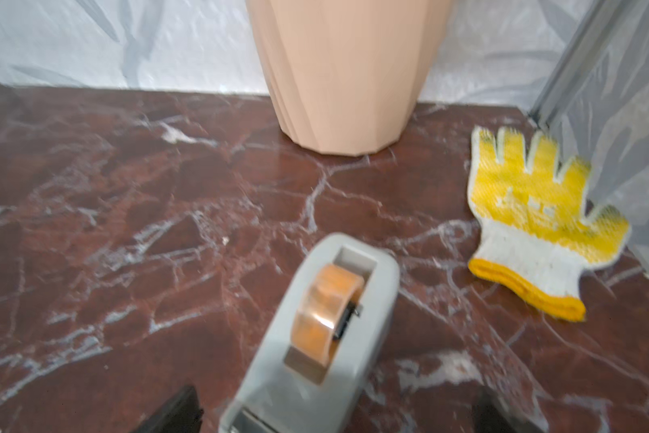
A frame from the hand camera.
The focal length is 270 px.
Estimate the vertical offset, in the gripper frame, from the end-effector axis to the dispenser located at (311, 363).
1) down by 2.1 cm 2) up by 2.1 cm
1
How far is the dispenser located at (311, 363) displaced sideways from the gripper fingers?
Left by 1.2 cm
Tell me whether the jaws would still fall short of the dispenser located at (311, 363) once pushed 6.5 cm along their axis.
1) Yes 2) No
2
